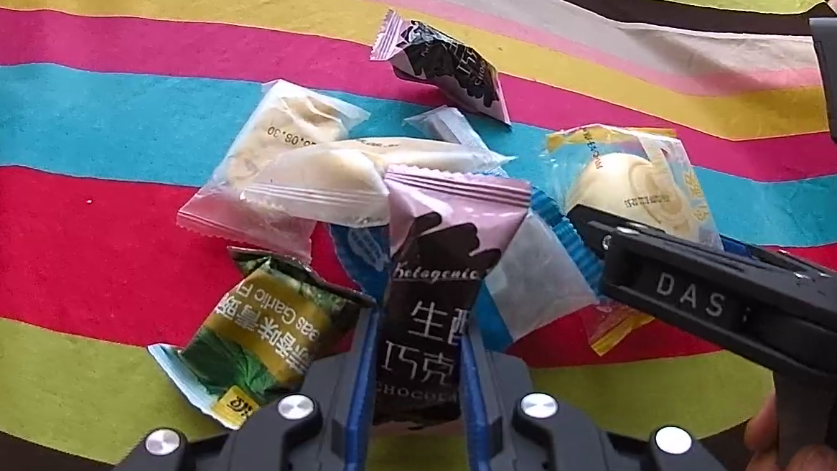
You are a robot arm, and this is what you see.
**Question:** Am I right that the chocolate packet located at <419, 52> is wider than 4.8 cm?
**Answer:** no

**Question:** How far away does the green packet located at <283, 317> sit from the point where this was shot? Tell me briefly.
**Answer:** About 12 cm from the camera.

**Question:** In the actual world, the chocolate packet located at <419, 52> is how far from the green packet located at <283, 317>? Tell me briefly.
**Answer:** My estimate is 14 cm.

